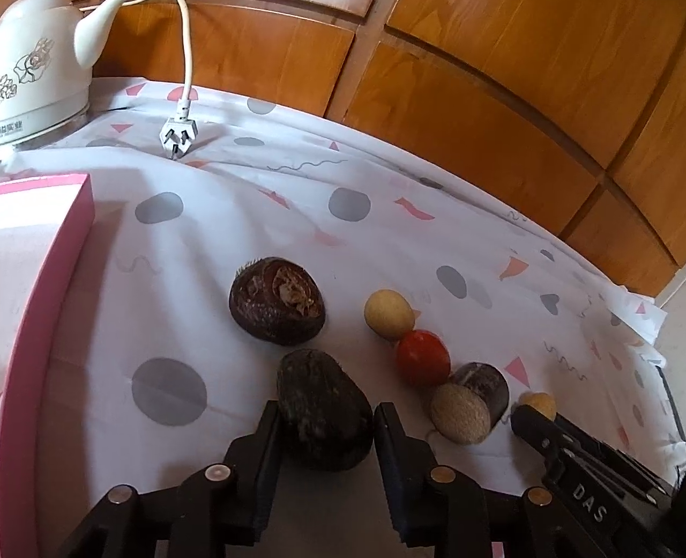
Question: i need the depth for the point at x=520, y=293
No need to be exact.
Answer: 28cm

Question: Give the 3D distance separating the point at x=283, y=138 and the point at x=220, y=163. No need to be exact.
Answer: 11cm

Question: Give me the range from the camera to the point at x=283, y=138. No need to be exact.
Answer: 32cm

